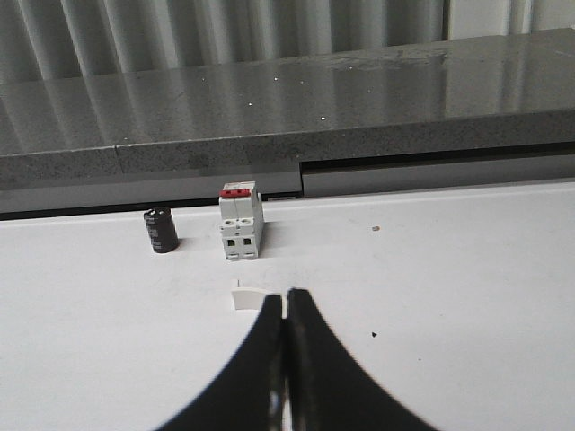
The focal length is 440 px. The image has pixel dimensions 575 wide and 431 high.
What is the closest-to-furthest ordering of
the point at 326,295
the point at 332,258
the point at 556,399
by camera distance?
the point at 556,399
the point at 326,295
the point at 332,258

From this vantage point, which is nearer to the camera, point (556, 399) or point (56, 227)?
point (556, 399)

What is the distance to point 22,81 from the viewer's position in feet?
3.60

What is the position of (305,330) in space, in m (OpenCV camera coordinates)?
(0.004, 0.026, 0.091)

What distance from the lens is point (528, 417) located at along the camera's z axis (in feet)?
0.92

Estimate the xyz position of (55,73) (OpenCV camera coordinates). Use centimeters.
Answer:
(-54.8, -31.6, 106.8)

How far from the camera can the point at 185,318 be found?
1.330 feet

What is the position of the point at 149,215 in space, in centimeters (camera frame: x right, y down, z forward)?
(-15.0, 1.1, 49.3)

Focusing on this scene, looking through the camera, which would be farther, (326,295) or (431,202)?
(431,202)

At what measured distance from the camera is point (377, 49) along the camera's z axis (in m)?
0.99

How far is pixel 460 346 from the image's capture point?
1.119 feet

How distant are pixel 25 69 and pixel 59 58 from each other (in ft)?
0.34

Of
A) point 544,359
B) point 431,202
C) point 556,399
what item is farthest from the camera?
point 431,202

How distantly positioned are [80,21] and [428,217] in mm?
904

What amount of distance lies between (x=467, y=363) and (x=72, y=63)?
3.572ft

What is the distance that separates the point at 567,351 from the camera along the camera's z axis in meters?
0.33

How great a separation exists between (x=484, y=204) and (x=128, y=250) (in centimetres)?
42.6

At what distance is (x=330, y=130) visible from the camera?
0.54m

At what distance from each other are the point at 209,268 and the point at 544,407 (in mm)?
316

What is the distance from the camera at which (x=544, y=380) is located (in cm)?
30.6

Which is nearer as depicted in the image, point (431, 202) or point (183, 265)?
point (183, 265)

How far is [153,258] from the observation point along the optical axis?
503 millimetres

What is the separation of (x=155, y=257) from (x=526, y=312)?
1.221ft
